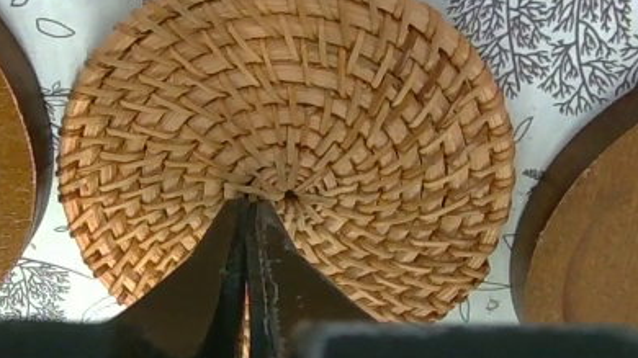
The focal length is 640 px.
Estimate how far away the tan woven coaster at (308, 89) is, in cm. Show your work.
Physical size ≈ 10.0 cm
Opposite edges: (64, 122), (513, 153)
Apparent size = √((513 − 64)² + (153 − 122)²) = 450 px
Depth = focal length × physical size / apparent size = 640 × 10.0 / 450 = 14.2 cm
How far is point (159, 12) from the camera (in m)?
0.134
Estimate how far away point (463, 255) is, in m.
0.149
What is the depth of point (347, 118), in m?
0.139
